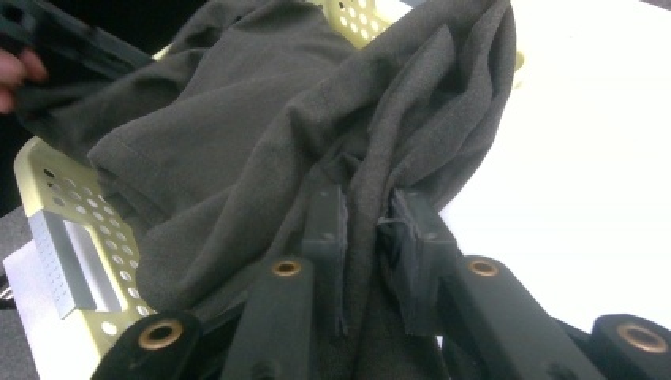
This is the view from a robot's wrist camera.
Input: Point x=610, y=95 or point x=510, y=59: which one is nearer the camera?
Output: point x=510, y=59
Input: Give the pixel coordinates of the basket.
Output: x=64, y=206
